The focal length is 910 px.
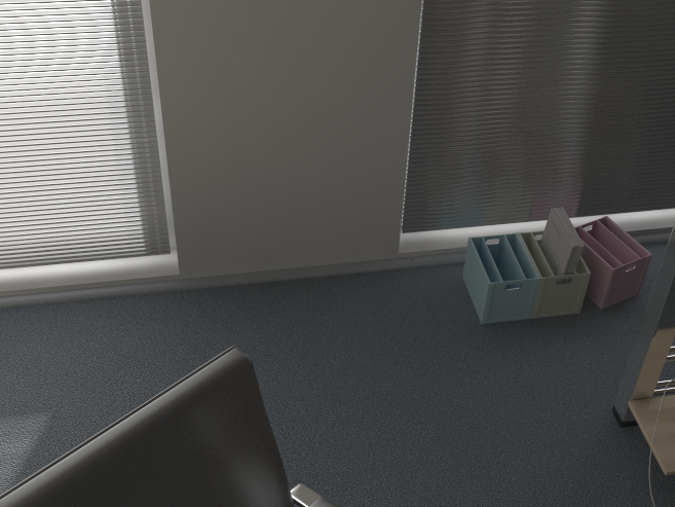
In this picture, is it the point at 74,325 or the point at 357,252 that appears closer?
the point at 74,325

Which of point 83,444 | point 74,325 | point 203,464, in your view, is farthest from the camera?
point 74,325

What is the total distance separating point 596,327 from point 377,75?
1.19 metres

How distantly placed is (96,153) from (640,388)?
1.86 m

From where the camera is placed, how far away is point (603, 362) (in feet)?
10.1

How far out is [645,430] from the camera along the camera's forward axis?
2688mm

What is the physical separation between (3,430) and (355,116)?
1452mm

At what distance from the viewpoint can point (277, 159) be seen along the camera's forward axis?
9.88 feet

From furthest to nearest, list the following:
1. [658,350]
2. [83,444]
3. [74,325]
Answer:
[74,325] > [658,350] > [83,444]

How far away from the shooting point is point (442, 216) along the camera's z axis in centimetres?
339

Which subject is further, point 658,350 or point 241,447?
point 658,350

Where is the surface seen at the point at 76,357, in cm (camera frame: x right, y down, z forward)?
(-85, 34, 303)

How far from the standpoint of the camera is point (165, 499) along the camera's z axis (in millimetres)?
1598

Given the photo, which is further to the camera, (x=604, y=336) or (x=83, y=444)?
(x=604, y=336)

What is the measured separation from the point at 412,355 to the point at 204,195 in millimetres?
878

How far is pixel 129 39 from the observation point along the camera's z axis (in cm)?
272

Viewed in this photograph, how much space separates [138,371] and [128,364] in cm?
5

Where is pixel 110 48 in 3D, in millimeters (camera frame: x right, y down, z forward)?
(-676, -610, 2721)

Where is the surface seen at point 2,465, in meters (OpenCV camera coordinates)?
(-0.97, 0.61, 2.72)

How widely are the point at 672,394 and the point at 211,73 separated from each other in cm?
181

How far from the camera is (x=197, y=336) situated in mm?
3116

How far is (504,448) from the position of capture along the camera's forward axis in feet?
9.18

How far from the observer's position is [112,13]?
267 cm
